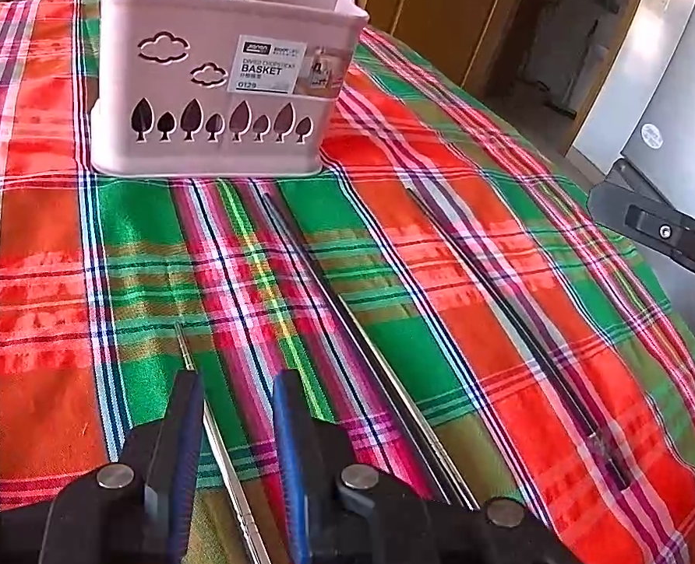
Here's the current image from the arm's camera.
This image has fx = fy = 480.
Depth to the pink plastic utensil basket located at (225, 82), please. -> The pink plastic utensil basket located at (225, 82) sits about 23.5 cm away.
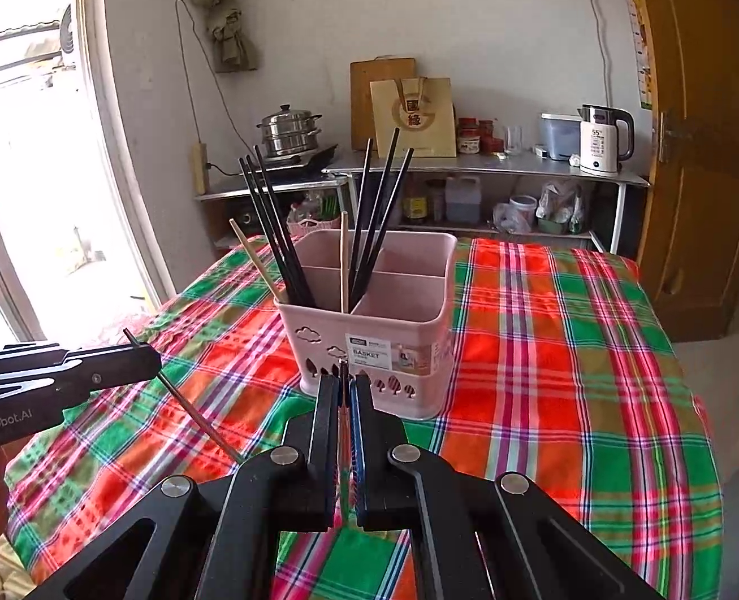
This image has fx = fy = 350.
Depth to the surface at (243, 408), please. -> The surface at (243, 408) sits about 33.2 cm away.
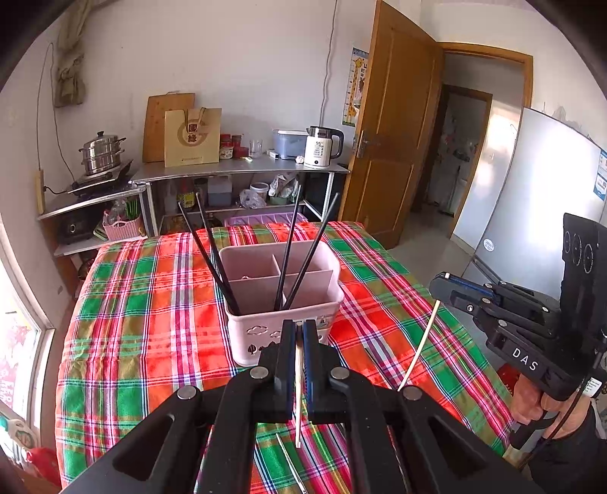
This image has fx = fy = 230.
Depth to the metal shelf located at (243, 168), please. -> The metal shelf located at (243, 168) sits about 110.0 cm away.
